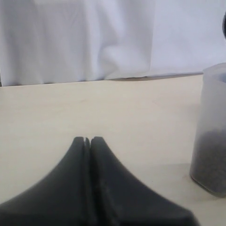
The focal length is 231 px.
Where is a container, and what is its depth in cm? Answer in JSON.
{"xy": [219, 127], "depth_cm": 25.8}
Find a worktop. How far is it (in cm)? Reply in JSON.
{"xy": [98, 108], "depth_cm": 53.6}
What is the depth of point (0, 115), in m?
0.529
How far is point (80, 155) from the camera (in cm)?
9.3
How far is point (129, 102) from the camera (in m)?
0.560
